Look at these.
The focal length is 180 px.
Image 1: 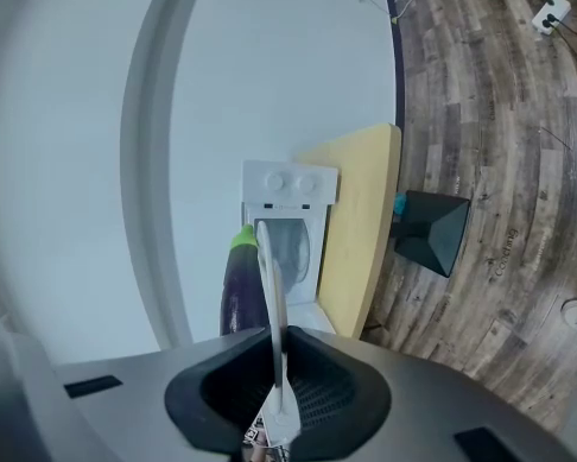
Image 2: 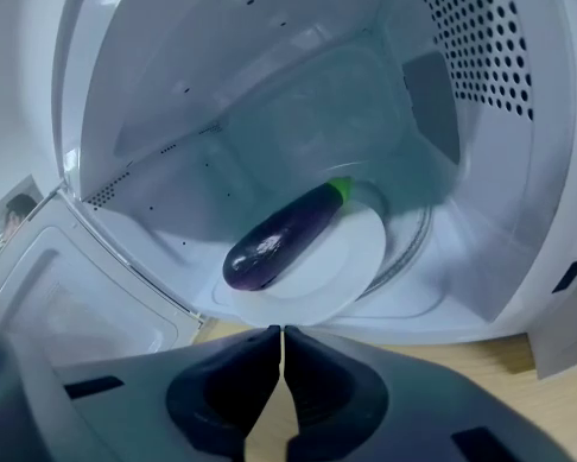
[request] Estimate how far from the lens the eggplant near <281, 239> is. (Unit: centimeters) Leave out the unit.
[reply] 15.2
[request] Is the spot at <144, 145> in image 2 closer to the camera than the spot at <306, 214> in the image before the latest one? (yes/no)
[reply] yes
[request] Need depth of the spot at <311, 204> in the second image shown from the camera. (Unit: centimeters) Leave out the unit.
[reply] 16.3
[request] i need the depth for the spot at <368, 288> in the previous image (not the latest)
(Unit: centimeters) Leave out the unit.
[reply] 38.7
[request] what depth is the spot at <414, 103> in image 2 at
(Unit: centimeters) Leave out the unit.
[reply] 13.6
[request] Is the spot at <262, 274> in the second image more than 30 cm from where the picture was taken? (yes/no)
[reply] no
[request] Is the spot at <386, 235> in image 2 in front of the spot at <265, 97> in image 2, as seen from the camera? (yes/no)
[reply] yes
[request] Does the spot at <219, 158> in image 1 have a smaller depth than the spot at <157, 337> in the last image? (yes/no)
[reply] no
